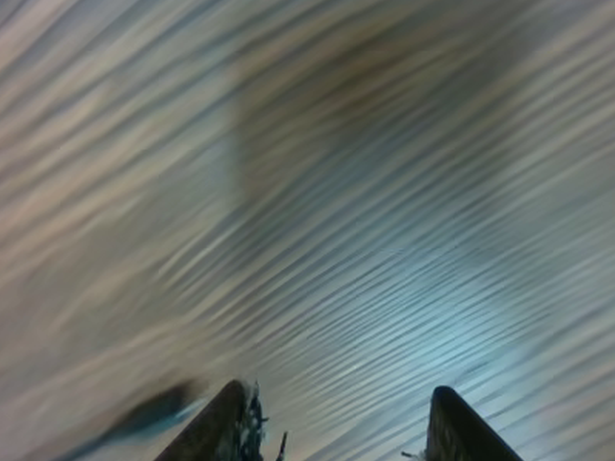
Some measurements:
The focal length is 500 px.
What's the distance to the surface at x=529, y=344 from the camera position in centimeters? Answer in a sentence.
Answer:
It's roughly 16.4 cm from the lens.
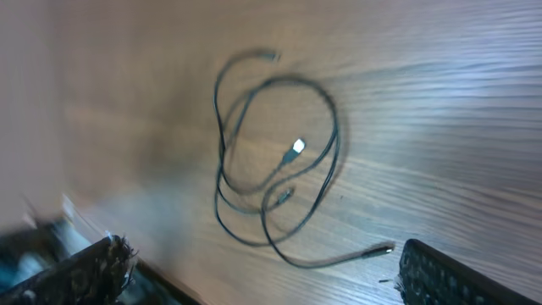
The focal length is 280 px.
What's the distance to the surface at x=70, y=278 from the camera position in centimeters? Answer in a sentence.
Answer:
It's roughly 6.7 cm from the lens.
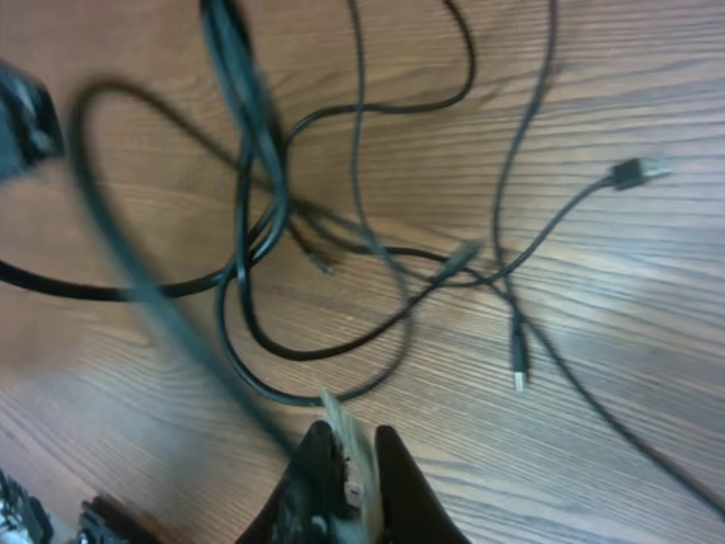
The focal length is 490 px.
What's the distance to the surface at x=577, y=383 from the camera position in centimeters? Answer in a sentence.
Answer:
It's roughly 31.4 cm from the lens.
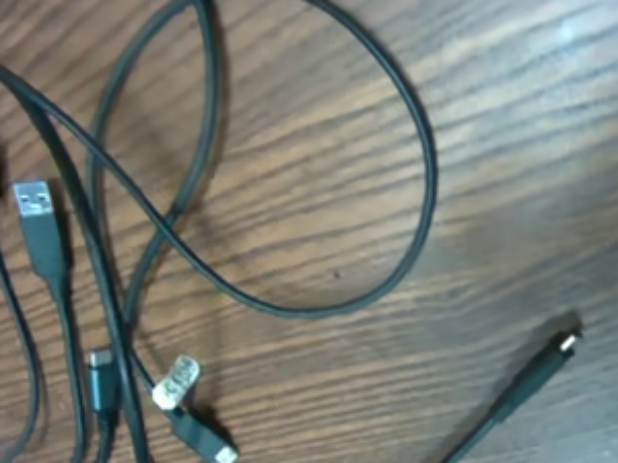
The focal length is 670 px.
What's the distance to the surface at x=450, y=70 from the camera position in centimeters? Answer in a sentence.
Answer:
It's roughly 20.7 cm from the lens.
